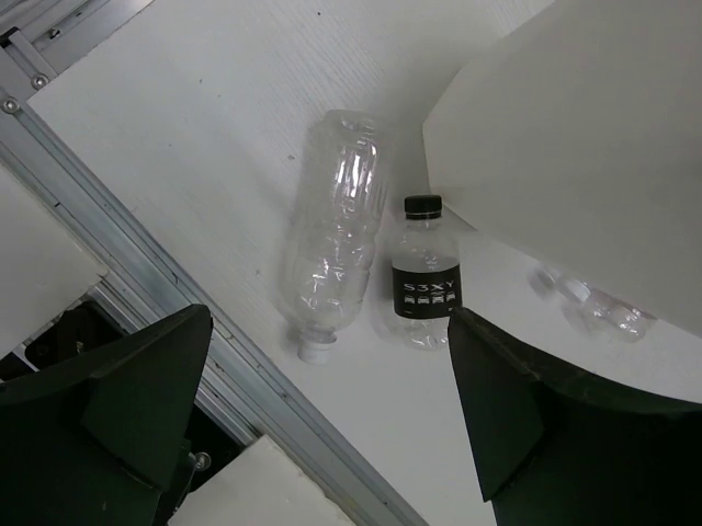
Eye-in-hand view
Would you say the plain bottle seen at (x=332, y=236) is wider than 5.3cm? yes
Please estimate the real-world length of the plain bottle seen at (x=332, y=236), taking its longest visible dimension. about 22.3cm
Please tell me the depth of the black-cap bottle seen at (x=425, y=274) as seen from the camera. about 36.2cm
